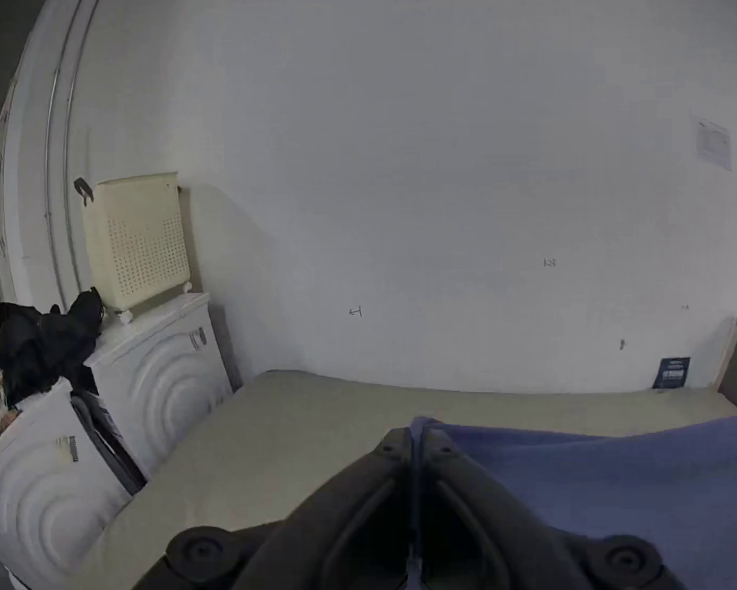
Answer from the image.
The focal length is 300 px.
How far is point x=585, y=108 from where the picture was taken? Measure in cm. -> 62.6 cm
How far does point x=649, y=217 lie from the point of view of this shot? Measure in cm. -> 65.5 cm
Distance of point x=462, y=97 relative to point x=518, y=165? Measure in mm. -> 264 mm
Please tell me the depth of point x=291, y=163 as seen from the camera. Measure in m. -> 0.955 m
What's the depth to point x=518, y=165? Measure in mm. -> 753 mm
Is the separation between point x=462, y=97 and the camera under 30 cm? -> nope
